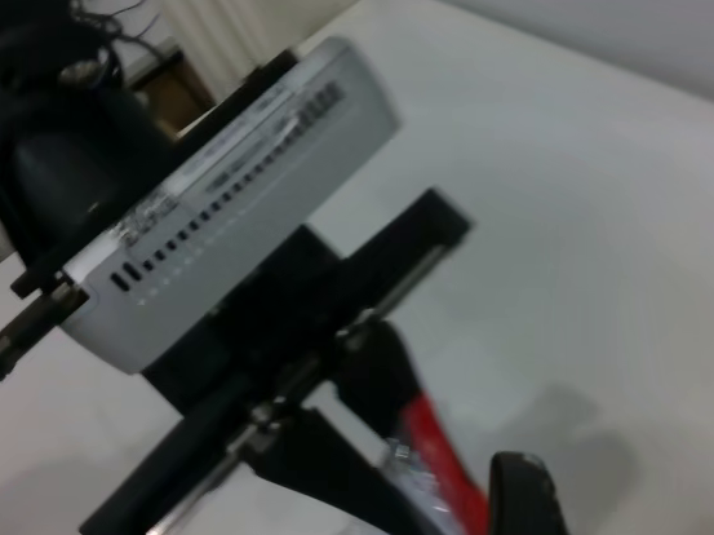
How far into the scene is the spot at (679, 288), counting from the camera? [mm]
350
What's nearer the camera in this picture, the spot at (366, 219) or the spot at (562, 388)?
spot at (562, 388)
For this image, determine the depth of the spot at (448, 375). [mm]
379
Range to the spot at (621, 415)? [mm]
323
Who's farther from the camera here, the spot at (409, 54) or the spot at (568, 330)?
spot at (409, 54)
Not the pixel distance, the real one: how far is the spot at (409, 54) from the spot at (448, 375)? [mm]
310
